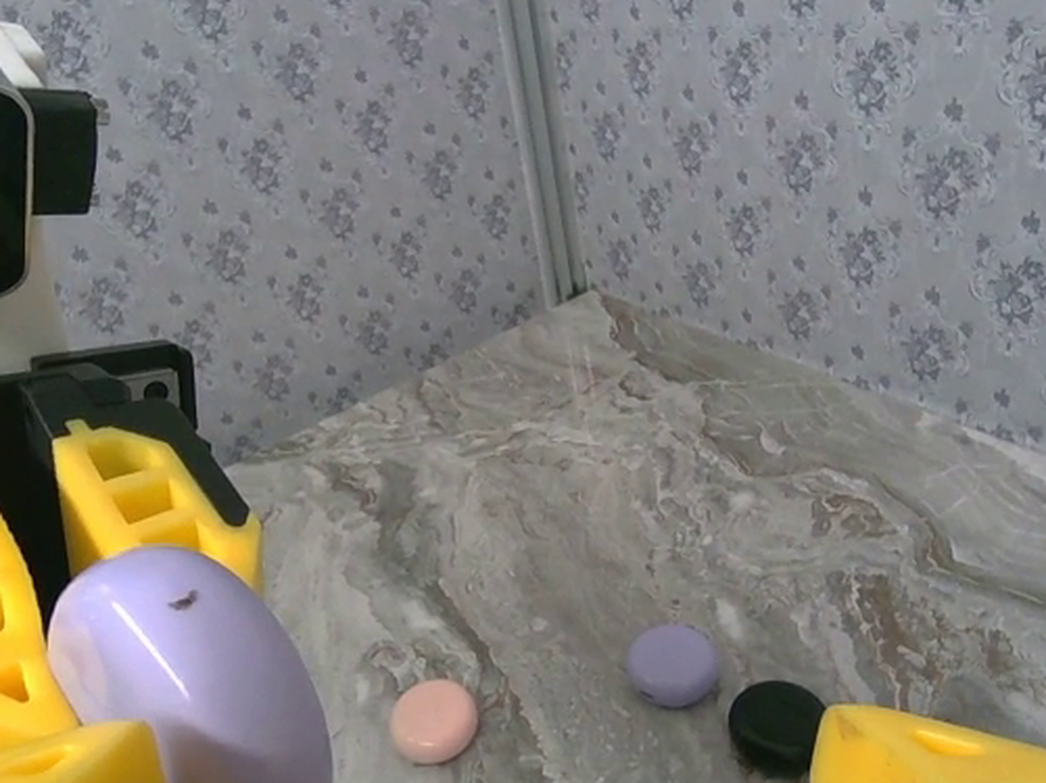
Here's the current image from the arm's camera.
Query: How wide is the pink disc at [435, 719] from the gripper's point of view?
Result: about 2.0 inches
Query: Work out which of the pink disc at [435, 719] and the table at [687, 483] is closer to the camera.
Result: the pink disc
